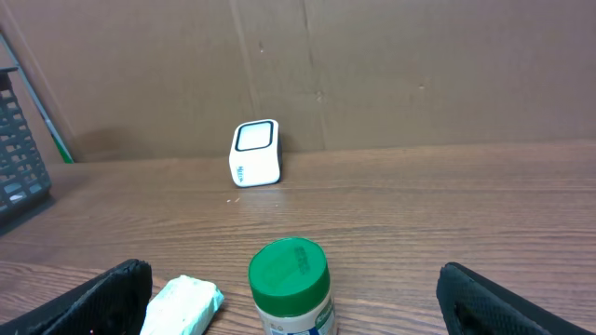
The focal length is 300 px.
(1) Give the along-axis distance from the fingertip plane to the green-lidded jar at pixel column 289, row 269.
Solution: 4.5 in
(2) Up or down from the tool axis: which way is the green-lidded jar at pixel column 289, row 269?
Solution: down
